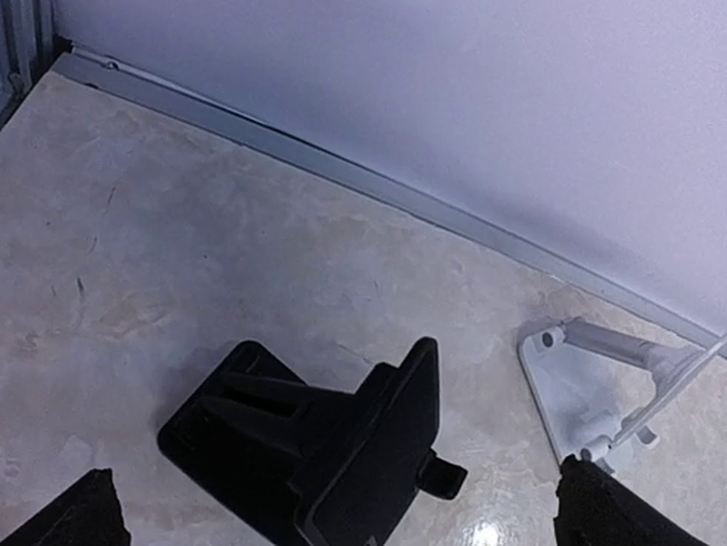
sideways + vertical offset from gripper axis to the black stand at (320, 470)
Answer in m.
0.004 m to the left, 0.024 m down
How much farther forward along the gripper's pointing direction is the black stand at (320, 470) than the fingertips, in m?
0.028 m
